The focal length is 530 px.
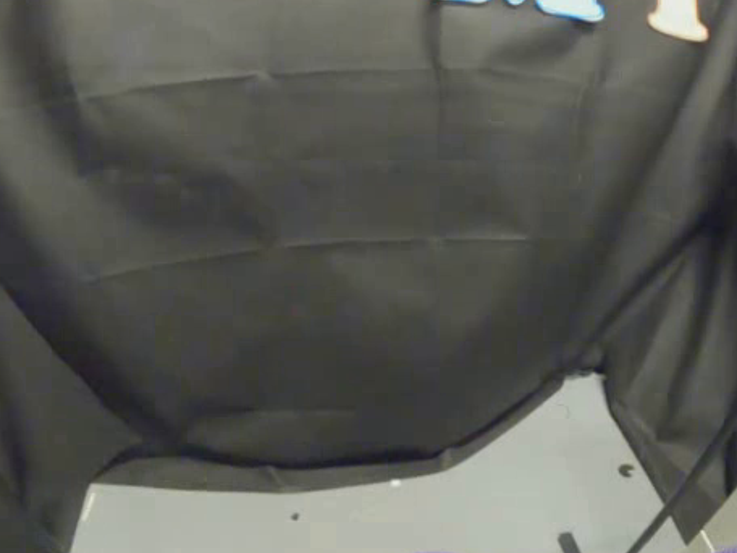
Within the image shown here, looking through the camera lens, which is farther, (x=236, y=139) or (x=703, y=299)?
(x=703, y=299)

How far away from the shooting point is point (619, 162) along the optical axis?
101.5cm

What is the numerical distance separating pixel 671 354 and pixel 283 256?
3.288 ft

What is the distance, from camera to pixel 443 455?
115.0 centimetres

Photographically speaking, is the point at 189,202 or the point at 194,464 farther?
the point at 194,464

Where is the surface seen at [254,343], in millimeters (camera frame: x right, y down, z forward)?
(-221, 138, 973)

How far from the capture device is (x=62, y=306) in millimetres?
889

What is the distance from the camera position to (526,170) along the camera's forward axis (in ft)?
3.212

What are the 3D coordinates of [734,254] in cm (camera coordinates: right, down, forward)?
(85.8, -10.9, 102.0)

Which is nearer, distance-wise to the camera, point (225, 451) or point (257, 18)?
point (257, 18)

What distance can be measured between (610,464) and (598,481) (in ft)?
0.258

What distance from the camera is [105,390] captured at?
97.3 cm

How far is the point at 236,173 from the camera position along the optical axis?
87.3 centimetres

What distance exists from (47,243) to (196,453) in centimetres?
60.9

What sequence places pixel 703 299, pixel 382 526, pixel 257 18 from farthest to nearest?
pixel 703 299 > pixel 382 526 > pixel 257 18

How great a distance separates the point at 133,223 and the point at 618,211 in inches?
38.93

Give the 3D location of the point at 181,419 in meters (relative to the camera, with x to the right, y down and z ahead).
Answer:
(-0.408, 0.320, 1.014)

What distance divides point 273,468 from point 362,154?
2.519 ft

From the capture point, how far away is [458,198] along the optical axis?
0.967 m

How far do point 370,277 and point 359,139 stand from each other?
29.1 cm

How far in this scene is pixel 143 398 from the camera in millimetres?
986

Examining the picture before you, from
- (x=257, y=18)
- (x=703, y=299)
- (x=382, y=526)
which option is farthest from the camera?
(x=703, y=299)

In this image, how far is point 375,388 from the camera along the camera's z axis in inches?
41.61
